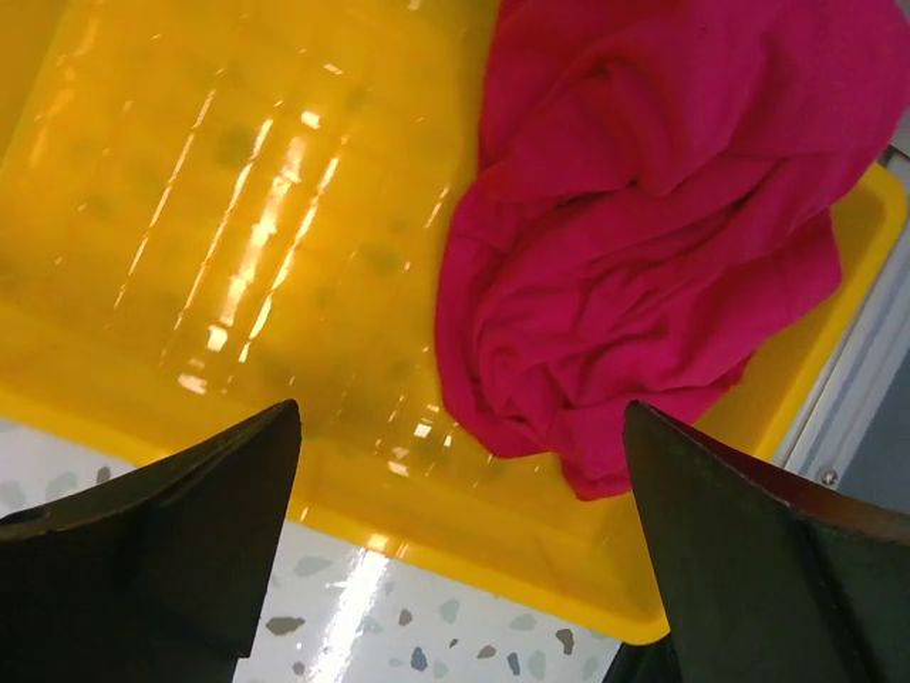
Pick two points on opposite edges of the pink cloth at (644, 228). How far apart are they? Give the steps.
Real span ~ 15.7 cm
Edge pixels: (471, 189), (840, 273)
Span in the image = sqrt((840 - 471)**2 + (273 - 189)**2) = 378 px
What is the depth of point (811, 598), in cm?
7.0
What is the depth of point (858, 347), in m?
0.329
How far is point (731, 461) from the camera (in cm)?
10.2
